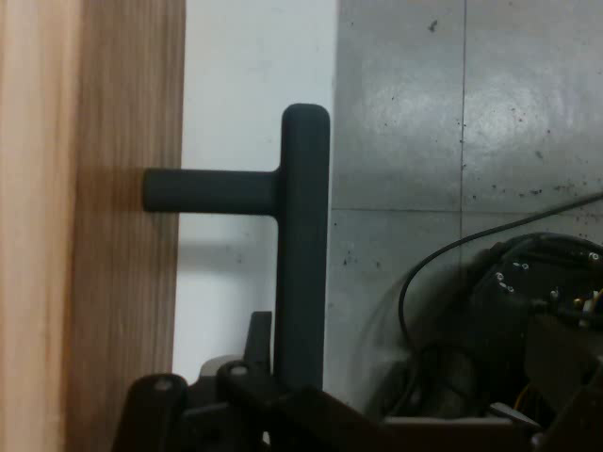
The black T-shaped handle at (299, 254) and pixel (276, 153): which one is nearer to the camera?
black T-shaped handle at (299, 254)
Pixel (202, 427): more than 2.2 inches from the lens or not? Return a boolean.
True
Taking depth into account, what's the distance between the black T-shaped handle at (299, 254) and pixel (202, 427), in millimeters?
46
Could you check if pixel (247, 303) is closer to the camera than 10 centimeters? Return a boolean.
False
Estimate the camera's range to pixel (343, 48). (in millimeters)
825
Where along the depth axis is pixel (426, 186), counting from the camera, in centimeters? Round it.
81
